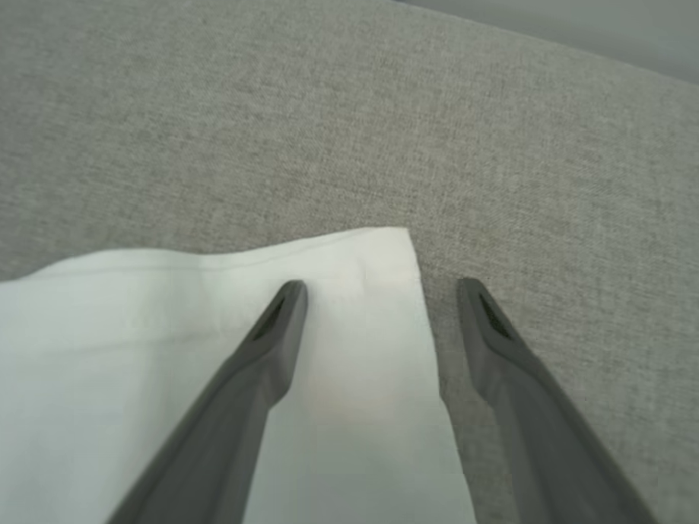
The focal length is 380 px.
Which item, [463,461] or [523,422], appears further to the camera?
[463,461]

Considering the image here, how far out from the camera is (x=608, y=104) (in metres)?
0.143

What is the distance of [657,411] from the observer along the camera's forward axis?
111 millimetres

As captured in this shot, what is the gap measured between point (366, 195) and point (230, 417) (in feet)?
0.261

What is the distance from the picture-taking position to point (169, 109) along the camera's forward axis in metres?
0.129

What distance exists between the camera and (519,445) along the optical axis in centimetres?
6.7

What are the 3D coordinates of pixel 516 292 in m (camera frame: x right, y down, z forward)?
(0.054, 0.010, 0.118)

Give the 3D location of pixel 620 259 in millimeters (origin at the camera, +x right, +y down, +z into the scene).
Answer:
(93, -1, 123)

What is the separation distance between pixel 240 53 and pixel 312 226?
7.4 centimetres

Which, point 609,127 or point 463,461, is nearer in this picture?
point 463,461

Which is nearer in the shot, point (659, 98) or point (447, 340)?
point (447, 340)

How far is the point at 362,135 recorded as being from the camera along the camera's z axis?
130mm

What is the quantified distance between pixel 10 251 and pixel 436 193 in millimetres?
133

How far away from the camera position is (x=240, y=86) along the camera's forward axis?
0.133 m

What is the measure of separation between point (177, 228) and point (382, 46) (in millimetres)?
102

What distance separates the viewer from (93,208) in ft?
0.385

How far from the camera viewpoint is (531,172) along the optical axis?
0.428 feet
